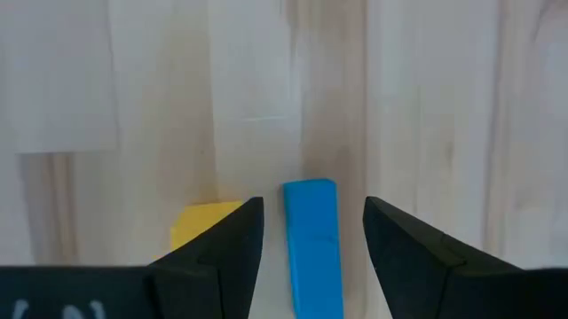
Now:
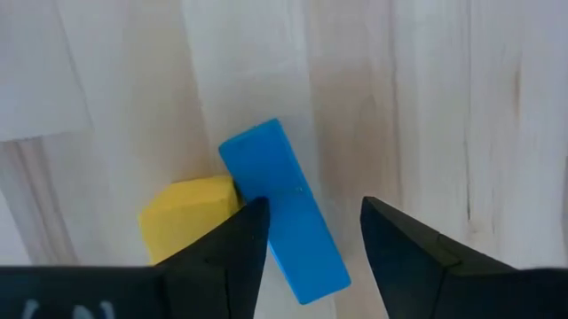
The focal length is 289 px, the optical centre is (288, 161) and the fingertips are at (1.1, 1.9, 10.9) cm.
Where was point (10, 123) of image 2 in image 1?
[47, 137]
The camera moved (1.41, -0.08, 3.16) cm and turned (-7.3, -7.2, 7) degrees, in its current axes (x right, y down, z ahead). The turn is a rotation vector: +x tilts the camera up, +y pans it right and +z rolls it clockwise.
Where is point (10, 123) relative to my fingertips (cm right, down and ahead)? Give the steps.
Match in image 1: (47, 137)
Lens distortion: small
Corrected for the turn = (47, 137) rotated by (7.3, 7.2, -7) degrees = (98, 129)
Disparity in x = 98 - 10 = 88 px
Pixels from centre = 98 - 288 = -190 px
Depth = (focal length · move right - pixels from centre · move ahead) / disparity = (289 · 1.41 - (-190) · 3.16) / 88 = (407.49 - (-600.4)) / 88 = 1007.89 / 88 = 11.5 cm
Right of the camera = (x - centre x) · depth / focal length = (10 - 288) · 11.5 / 289 = -11.1 cm
Down from the camera = (y - centre y) · depth / focal length = (123 - 161) · 11.5 / 289 = -1.5 cm
From the fingertips = (right, down, depth) - fingertips = (-11.1, -1.5, 11.5) - (1.1, 1.9, 10.9) = (-12.2, -3.4, 0.6) cm
If I closed now, would that point be between the fingertips? no
